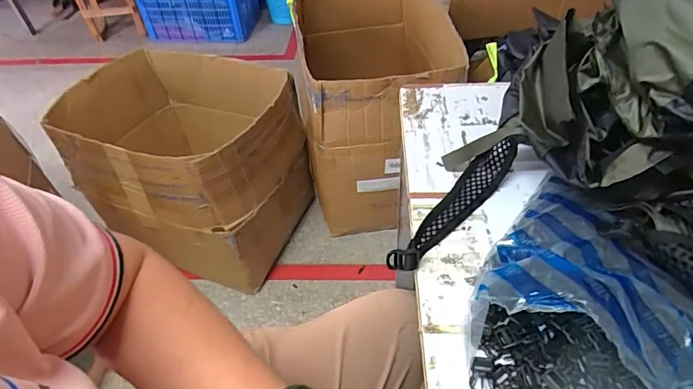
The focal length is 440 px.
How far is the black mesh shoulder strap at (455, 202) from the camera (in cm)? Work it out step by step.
Edge pixels: (390, 269), (524, 135)
Real size ≈ 23.2 cm
Apparent size = √((524 - 390)² + (269 - 135)²) = 190 px
Distance = focal length · real size / apparent size = 440 · 23.2 / 190 = 53.7 cm
